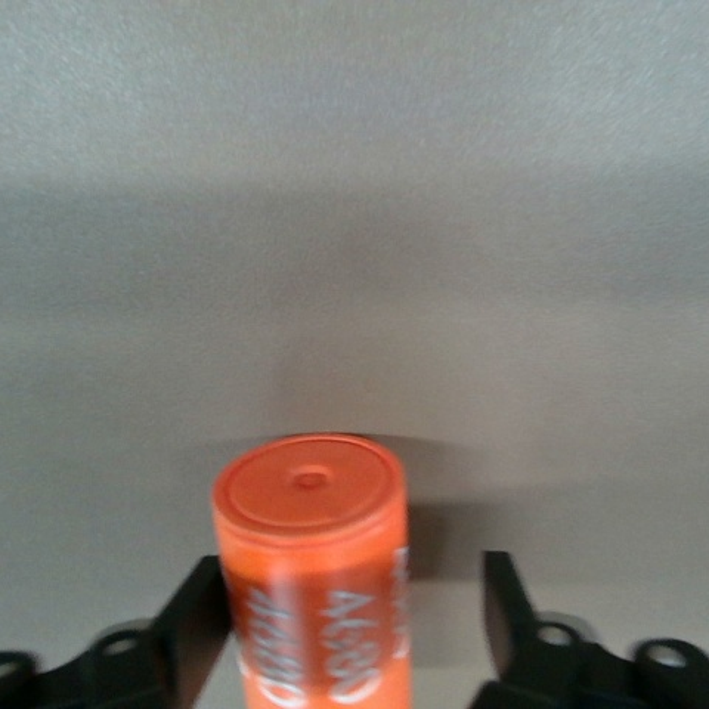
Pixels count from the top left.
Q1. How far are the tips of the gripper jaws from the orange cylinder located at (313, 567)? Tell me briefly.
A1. Roughly 5.5 centimeters.

